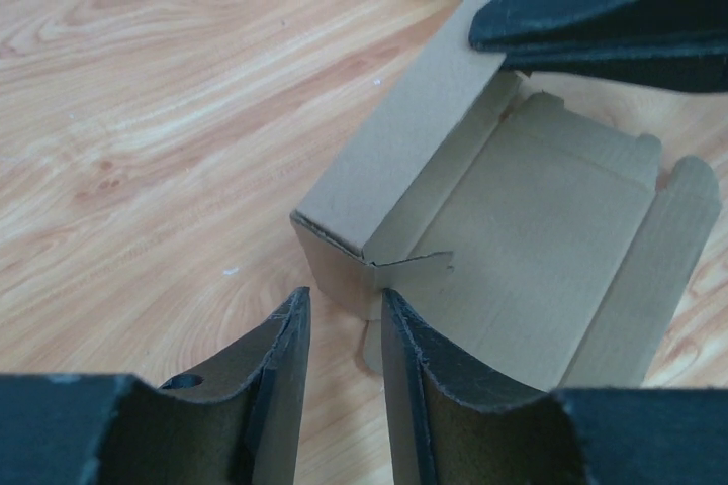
Along the approach direction, how far must the gripper still advance to reach the box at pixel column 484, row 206? (Unit: m)
Answer: 0.066m
How far does the box sit to either side of the jaws? (Unit: m)
Answer: 0.066m to the right
